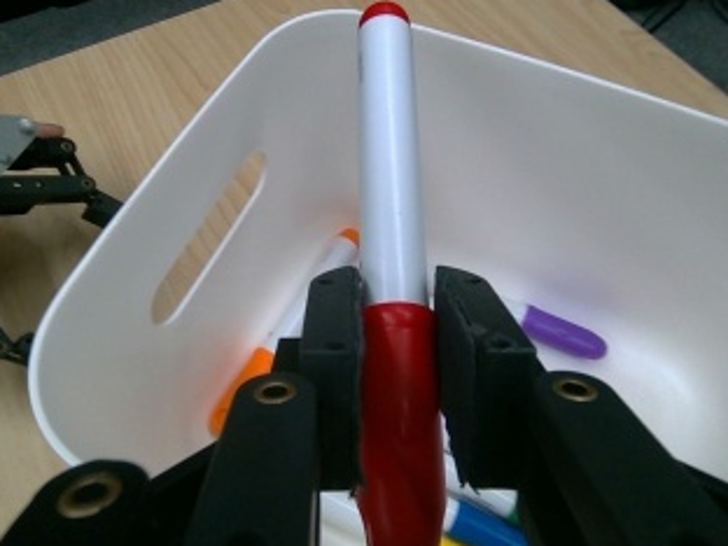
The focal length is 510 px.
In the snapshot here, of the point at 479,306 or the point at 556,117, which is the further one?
the point at 556,117

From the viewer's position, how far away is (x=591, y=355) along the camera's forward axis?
0.914ft

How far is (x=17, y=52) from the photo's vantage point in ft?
3.992

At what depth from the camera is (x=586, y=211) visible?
233 millimetres

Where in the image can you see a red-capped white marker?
(390,192)

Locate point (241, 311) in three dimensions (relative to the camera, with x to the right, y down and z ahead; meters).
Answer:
(-0.061, 0.019, 0.251)

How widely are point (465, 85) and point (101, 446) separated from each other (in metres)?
0.179

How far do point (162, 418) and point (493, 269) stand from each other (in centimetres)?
19.2

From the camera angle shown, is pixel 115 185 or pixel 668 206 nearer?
pixel 668 206

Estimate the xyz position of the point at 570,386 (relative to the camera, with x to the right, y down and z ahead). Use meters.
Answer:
(0.028, 0.015, 0.070)

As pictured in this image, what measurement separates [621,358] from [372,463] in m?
0.246

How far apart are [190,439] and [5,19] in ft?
4.860

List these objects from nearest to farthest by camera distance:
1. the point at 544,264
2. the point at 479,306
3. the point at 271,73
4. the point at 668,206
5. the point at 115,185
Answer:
the point at 479,306 → the point at 271,73 → the point at 668,206 → the point at 544,264 → the point at 115,185

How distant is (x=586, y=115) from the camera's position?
191 mm

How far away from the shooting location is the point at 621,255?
24.6cm

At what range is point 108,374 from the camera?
0.522ft

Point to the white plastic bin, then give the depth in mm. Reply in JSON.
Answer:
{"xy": [677, 169], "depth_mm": 195}

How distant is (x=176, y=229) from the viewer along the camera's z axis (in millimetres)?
172

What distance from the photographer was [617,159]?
0.202 metres
